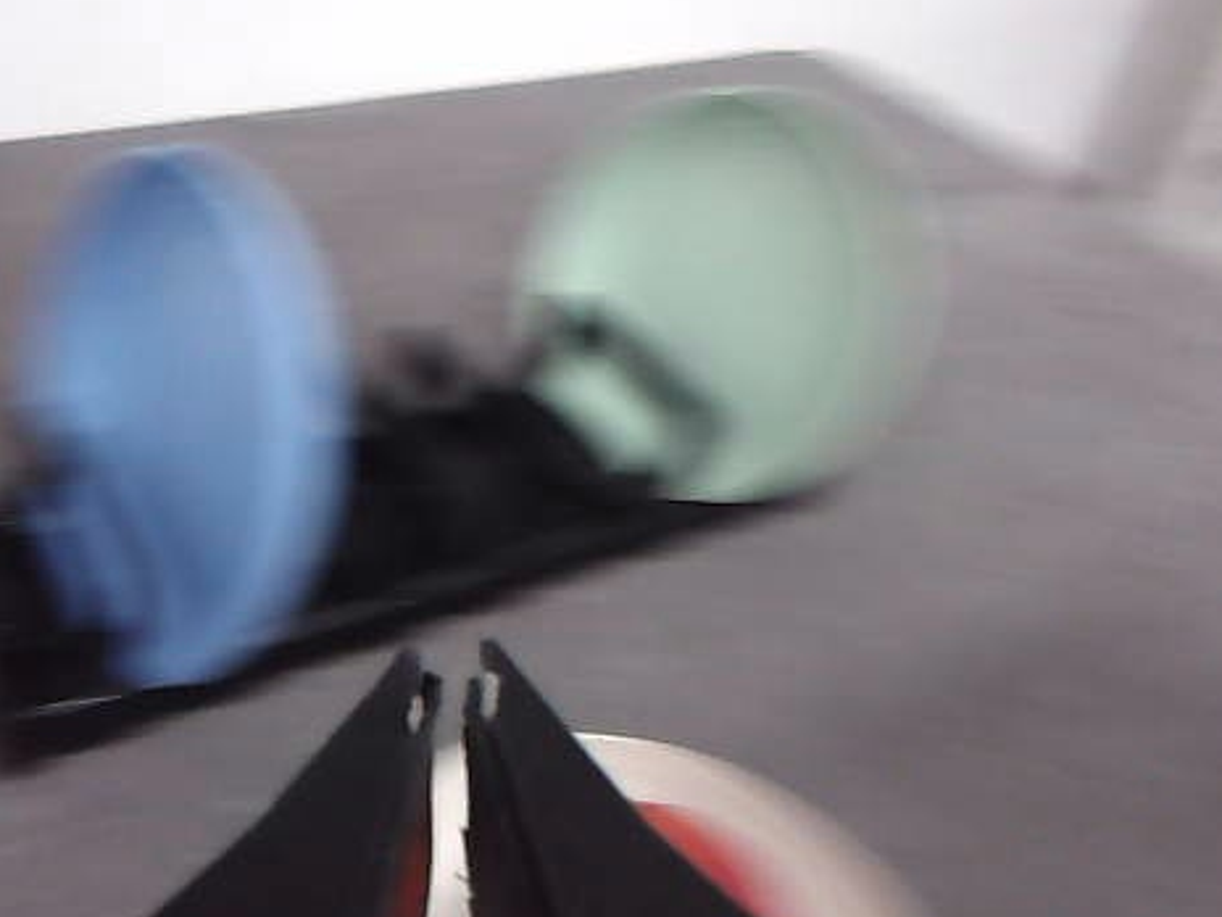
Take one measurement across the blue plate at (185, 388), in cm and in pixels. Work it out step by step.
Actual size ≈ 19.5 cm
Edge pixels: (168, 150), (203, 681)
Size in pixels = sqrt((203 - 168)^2 + (681 - 150)^2) = 532 px
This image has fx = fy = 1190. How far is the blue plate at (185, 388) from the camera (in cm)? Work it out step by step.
Depth = focal length * actual size / size in pixels = 1190 * 19.5 / 532 = 43.6 cm
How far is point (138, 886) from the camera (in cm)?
40.9
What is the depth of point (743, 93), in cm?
57.9
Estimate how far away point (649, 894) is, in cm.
7.9
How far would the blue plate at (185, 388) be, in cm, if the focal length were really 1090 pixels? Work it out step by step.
Depth = focal length * actual size / size in pixels = 1090 * 19.5 / 532 = 40.0 cm
